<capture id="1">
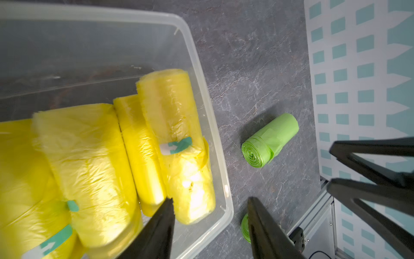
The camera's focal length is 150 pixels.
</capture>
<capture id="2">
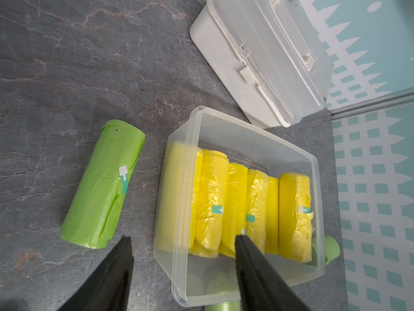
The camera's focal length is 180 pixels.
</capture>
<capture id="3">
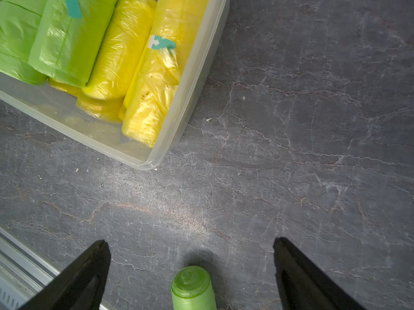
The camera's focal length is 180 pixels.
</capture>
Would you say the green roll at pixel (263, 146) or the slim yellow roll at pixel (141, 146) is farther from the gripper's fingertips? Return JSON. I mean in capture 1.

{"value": "green roll"}

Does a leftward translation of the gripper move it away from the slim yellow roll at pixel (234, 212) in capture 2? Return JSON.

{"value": true}

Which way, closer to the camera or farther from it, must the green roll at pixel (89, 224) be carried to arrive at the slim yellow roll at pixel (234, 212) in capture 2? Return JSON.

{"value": "farther"}

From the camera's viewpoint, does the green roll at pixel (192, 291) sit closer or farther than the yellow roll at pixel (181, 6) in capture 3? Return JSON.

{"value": "farther"}

